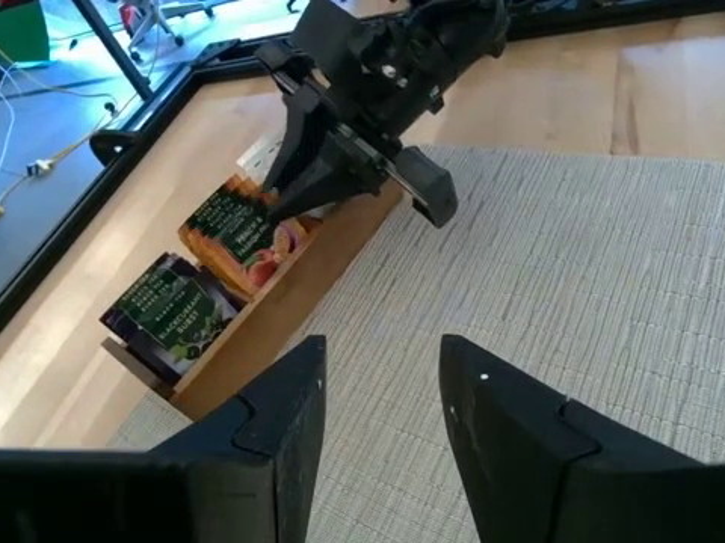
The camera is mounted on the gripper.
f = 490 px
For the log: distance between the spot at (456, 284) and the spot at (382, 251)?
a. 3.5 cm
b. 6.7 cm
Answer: b. 6.7 cm
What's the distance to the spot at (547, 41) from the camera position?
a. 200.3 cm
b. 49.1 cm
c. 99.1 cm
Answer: b. 49.1 cm
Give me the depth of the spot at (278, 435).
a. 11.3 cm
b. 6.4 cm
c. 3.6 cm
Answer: b. 6.4 cm
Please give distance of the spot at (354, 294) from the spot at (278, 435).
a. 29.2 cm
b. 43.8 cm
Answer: a. 29.2 cm
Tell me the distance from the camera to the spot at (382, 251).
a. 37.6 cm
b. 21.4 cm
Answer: a. 37.6 cm
